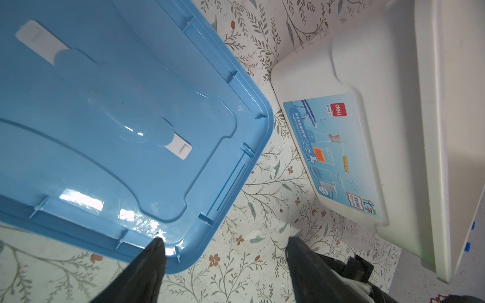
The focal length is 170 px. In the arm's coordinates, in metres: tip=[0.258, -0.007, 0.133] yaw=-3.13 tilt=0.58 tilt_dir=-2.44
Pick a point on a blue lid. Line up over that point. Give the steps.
Blue lid: pixel (105, 104)
Where the gripper would land: (179, 184)
Offset right in the picture ≈ -0.067 m
Offset up in the picture ≈ 0.083 m
Picture right, in the arm's axes = (cos(yaw), sin(yaw)) = (cos(-3.13), sin(-3.13)) = (-1.000, -0.012)
Picture up, in the arm's axes = (-sin(yaw), cos(yaw)) = (0.012, -1.000)
Move = offset right * picture right + offset up * picture up = -0.067 * (-1.000, -0.012) + 0.083 * (0.012, -1.000) = (0.068, -0.082) m
New position = tip + move = (0.258, -0.007) + (0.068, -0.082) = (0.326, -0.089) m
Distance to move = sqrt(0.068^2 + (-0.082)^2) = 0.107 m
Lined up to begin with (within 0.02 m)? 0.107 >= 0.02, so no
